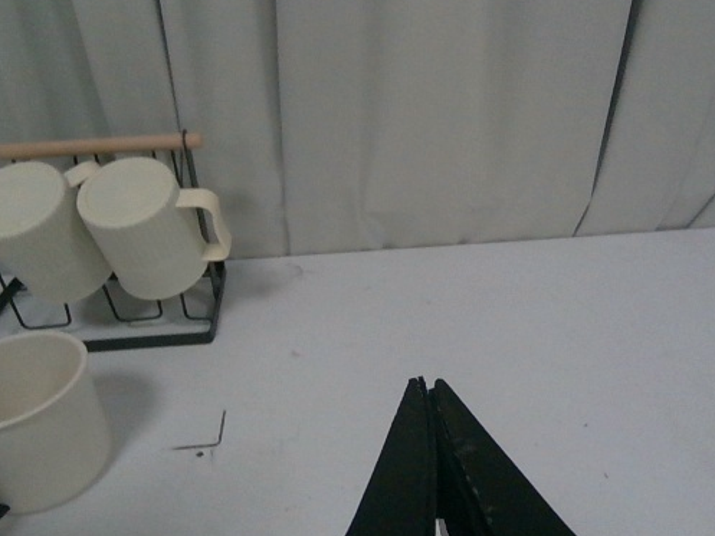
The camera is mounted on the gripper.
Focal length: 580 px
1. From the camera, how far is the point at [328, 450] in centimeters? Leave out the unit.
42.0
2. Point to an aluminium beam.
not found
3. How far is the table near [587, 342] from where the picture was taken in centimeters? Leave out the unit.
52.2
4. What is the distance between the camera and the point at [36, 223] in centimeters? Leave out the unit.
41.7
